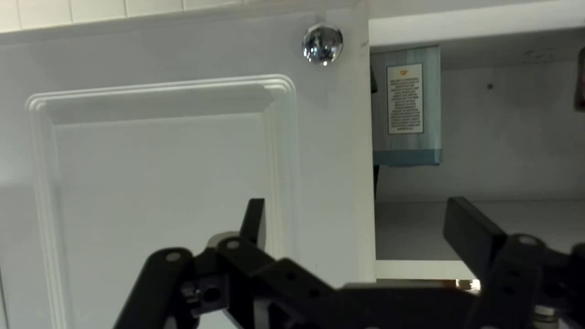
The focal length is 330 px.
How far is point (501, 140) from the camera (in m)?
0.534
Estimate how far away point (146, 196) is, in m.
0.299
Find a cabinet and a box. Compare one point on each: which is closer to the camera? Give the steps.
Cabinet: at (511, 155), depth ≈ 53.3 cm
Box: at (406, 114), depth ≈ 39.0 cm
Compare the depths: 39.0 < 53.3
Answer: box
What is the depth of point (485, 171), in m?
0.542
